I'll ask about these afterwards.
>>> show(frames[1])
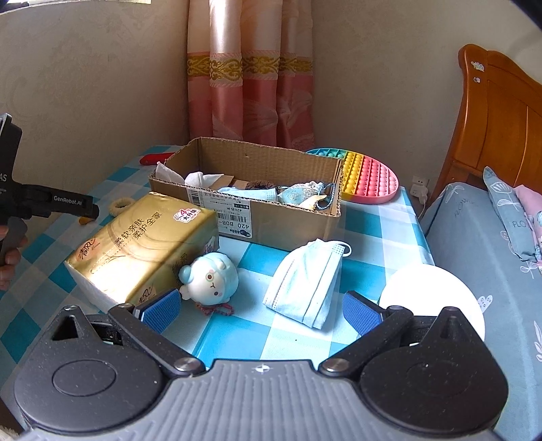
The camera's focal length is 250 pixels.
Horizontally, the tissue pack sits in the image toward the left.
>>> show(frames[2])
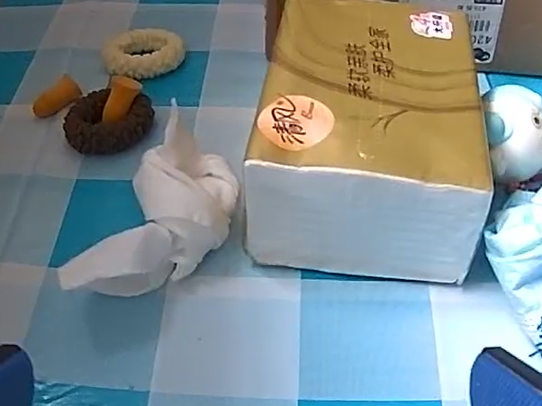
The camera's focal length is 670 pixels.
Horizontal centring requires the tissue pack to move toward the left.
